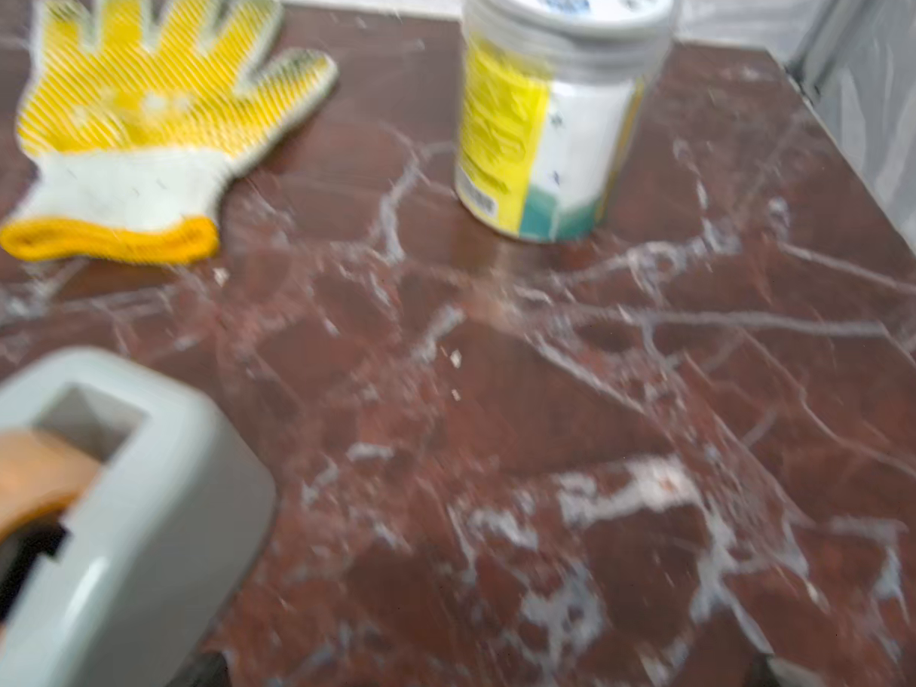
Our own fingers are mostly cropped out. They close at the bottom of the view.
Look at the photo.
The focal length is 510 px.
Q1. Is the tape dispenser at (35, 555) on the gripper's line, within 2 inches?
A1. No

